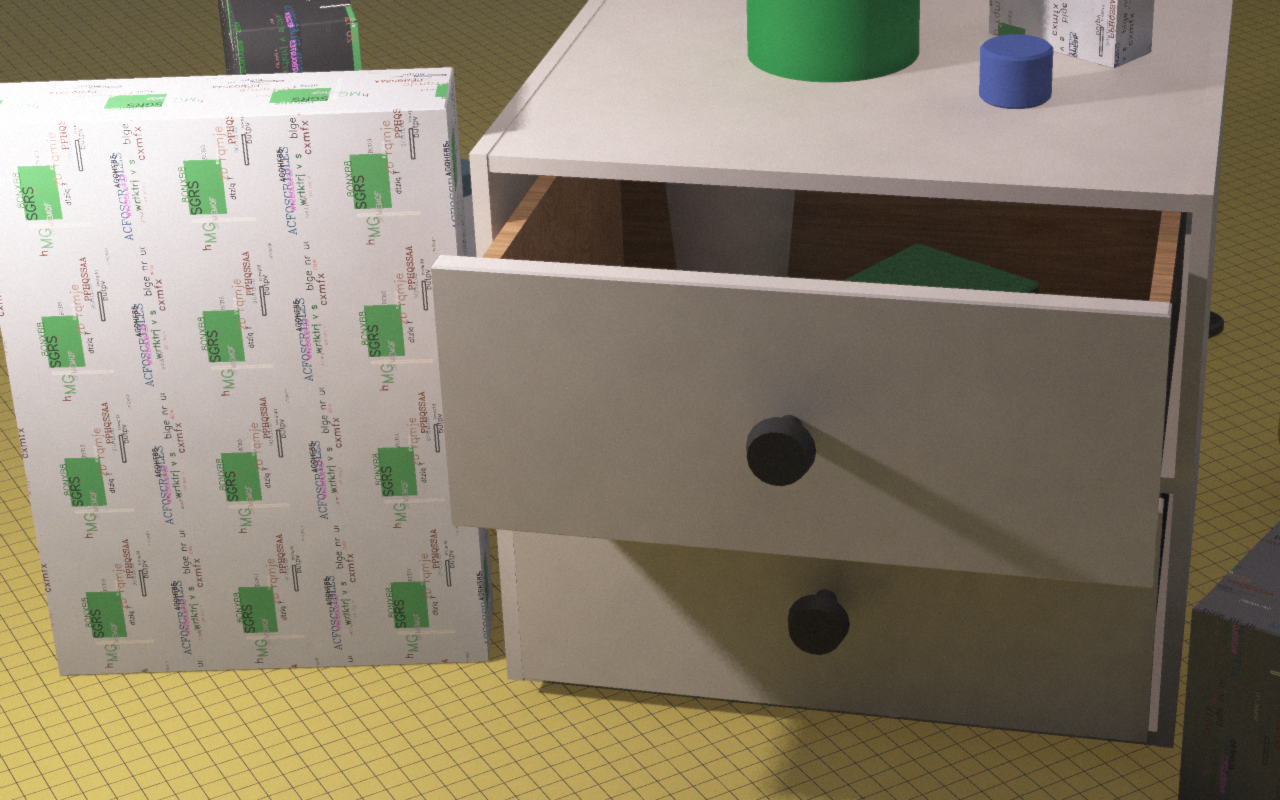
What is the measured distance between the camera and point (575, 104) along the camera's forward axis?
3.747 feet

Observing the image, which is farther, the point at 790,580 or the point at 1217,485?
the point at 1217,485

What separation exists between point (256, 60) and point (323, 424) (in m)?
0.169

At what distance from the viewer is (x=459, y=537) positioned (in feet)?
3.930

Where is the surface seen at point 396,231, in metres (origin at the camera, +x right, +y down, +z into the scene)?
(-0.108, -0.075, 1.125)

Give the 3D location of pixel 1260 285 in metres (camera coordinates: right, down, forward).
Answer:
(0.385, -0.071, 1.576)

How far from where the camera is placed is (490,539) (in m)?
1.335

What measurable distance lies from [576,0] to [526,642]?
3.377 feet

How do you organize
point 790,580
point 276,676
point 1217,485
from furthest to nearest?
point 1217,485
point 276,676
point 790,580

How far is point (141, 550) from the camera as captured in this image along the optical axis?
1.201m

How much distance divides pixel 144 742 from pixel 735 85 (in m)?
0.409

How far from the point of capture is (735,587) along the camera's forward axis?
1.149 meters

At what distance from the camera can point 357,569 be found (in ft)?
3.956

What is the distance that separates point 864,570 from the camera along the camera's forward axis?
1.129 m

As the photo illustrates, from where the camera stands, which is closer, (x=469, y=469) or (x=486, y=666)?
(x=469, y=469)

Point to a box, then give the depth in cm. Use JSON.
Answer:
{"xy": [238, 368], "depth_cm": 115.7}

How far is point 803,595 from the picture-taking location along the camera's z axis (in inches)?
44.97

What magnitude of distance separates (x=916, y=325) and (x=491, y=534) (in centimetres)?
42.0
